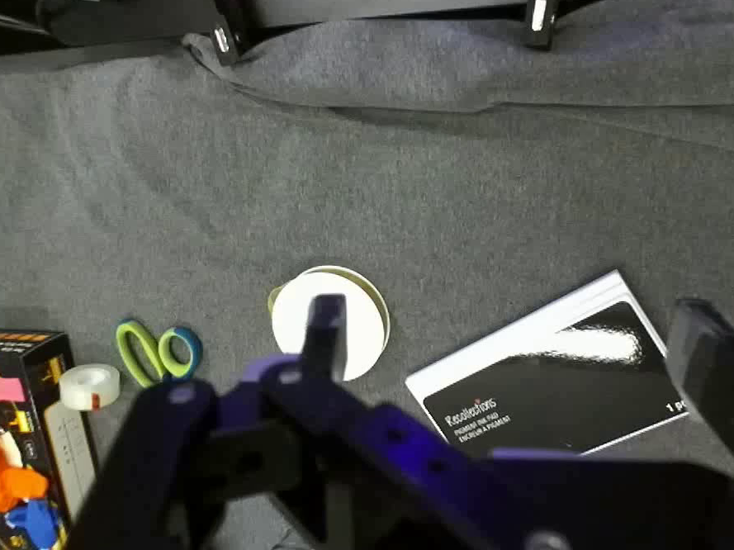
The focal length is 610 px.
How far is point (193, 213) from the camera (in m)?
0.535
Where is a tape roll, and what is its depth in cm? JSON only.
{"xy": [91, 379], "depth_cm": 58.4}
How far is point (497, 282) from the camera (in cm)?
48.3
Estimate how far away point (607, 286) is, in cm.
45.7
